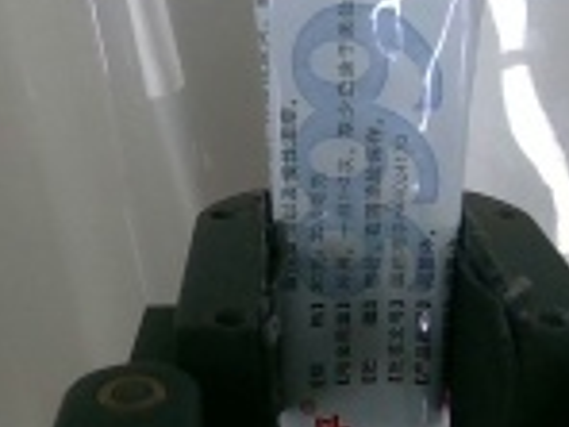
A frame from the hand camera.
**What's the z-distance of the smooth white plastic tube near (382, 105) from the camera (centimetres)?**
8.7 centimetres

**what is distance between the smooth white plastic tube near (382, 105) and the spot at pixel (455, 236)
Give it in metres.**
0.017 metres

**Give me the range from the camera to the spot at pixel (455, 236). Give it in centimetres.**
9.2 centimetres

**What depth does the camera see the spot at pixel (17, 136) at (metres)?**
0.185 metres

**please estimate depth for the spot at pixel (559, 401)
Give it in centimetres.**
7.7 centimetres

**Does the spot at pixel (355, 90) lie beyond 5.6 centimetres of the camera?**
yes

